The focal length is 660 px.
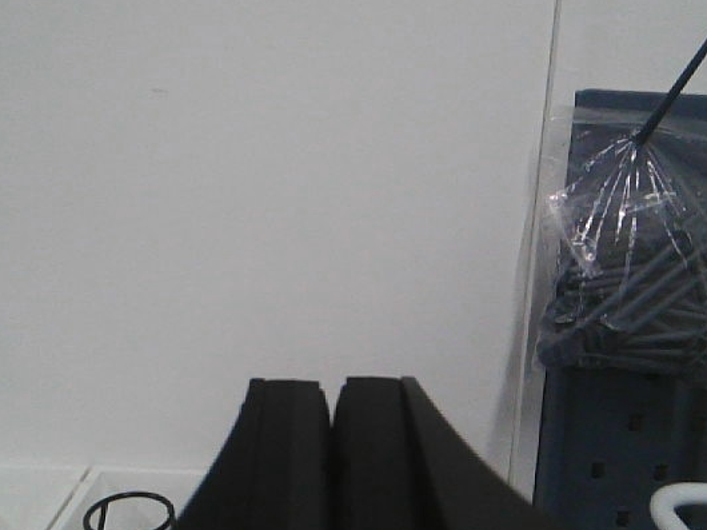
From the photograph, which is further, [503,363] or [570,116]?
[503,363]

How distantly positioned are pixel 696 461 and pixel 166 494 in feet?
1.888

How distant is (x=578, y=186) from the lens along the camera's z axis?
669 mm

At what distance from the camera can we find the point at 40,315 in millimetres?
701

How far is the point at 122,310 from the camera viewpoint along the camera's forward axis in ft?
2.312

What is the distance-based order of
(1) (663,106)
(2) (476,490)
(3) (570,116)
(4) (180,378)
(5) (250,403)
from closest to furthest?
(2) (476,490) → (5) (250,403) → (1) (663,106) → (3) (570,116) → (4) (180,378)

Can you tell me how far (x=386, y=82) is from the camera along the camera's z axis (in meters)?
0.679

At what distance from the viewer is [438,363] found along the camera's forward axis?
73.6 cm

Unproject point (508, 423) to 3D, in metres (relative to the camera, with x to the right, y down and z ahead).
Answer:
(0.173, 0.178, 0.753)

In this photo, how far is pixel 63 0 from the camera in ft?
2.124

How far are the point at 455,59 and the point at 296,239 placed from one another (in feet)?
0.816

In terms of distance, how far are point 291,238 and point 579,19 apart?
0.367 m

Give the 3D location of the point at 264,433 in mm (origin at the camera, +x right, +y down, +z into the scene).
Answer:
(-13, 24, 95)

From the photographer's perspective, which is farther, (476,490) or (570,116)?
(570,116)

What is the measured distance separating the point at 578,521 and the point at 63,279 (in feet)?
2.028

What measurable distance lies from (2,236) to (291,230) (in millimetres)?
303

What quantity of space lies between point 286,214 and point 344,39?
0.189 metres

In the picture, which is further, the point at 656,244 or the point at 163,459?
the point at 163,459

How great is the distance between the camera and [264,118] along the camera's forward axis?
2.226 ft

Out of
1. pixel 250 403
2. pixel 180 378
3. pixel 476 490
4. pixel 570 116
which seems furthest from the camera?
pixel 180 378

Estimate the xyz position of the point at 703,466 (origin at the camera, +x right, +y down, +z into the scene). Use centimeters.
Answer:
(37.7, 21.7, 73.8)

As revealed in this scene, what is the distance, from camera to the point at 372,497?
3.38 inches

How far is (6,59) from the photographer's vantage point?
0.653 m
